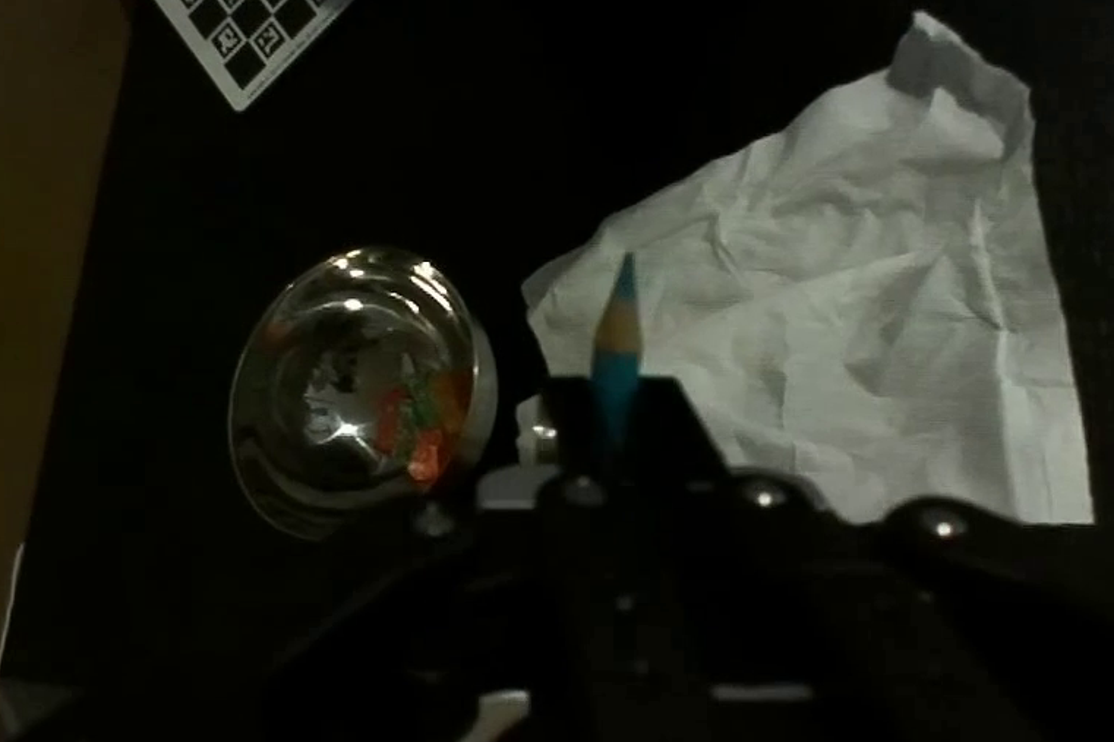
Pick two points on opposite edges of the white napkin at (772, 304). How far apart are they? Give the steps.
True span ≈ 18.3 cm
Edge pixels: (541, 342), (1047, 260)
Apparent span = √((1047 - 541)² + (342 - 260)²) = 513 px
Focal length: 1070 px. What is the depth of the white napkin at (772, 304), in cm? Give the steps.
Depth = focal length × true span / apparent span = 1070 × 18.3 / 513 = 38.2 cm
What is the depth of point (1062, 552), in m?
0.12
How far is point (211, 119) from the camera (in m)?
0.61
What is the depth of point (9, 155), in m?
0.60
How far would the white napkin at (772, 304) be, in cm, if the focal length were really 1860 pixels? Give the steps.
Depth = focal length × true span / apparent span = 1860 × 18.3 / 513 = 66.4 cm
